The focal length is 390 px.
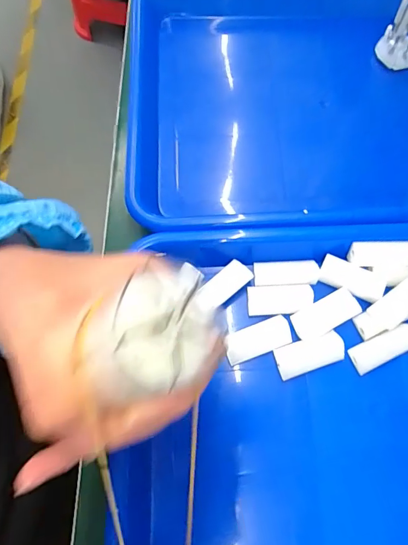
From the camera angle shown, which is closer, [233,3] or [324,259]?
[324,259]

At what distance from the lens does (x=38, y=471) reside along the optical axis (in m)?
0.16

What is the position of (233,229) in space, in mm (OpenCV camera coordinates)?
(22, -31, 269)

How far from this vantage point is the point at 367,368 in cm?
25.4

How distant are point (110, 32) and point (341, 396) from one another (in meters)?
1.41

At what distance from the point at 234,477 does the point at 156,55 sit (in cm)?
36.3

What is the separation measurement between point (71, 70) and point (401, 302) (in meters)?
1.65

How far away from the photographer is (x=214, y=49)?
1.139 ft

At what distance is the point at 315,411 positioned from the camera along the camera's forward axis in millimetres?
252

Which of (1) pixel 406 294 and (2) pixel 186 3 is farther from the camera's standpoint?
(2) pixel 186 3

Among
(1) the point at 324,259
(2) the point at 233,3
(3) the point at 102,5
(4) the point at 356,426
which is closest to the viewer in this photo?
(4) the point at 356,426

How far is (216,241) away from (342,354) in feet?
0.38

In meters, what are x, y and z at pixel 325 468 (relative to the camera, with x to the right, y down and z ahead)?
(0.077, 0.122, 0.241)

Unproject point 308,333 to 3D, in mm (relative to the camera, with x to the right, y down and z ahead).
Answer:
(74, 42, 262)

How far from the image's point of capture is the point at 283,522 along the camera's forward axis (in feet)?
0.76

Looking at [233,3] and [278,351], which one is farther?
[233,3]

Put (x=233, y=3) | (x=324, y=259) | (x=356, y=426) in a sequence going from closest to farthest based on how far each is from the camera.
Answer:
(x=356, y=426), (x=324, y=259), (x=233, y=3)

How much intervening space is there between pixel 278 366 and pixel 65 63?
163.7 cm

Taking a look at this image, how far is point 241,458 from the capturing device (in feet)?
0.82

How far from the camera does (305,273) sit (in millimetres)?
272

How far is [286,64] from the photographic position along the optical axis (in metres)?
0.34

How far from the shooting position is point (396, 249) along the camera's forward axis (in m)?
0.26
